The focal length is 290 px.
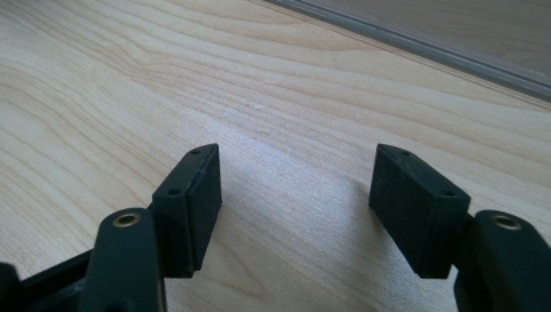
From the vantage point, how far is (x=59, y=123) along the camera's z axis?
12.1 cm

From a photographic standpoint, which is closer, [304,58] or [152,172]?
[152,172]

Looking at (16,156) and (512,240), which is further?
(16,156)

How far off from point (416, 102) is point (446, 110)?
0.013 m

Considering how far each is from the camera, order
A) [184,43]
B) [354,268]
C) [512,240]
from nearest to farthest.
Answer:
[512,240], [354,268], [184,43]

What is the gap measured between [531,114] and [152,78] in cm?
17.2

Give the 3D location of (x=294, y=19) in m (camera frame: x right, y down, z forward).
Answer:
(0.010, -0.075, 0.158)

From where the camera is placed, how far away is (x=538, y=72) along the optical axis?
140 mm

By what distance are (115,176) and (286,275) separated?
74mm

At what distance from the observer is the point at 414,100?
13.1 cm

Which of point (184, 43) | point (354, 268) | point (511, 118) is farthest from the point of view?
point (184, 43)

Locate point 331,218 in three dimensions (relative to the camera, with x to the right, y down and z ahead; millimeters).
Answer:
(20, 22, 103)

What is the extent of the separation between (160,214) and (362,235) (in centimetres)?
6.8

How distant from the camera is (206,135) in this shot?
11.9 cm

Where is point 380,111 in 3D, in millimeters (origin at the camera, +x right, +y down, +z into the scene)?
(46, -20, 127)

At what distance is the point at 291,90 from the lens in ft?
0.434

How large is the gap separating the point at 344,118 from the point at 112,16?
0.456 ft

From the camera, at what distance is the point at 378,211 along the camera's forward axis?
99mm

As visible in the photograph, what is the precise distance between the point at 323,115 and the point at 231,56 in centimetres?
5.6

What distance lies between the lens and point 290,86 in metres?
0.134

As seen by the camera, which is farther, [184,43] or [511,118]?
[184,43]

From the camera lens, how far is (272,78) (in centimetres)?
13.6

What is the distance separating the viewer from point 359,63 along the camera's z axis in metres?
0.141
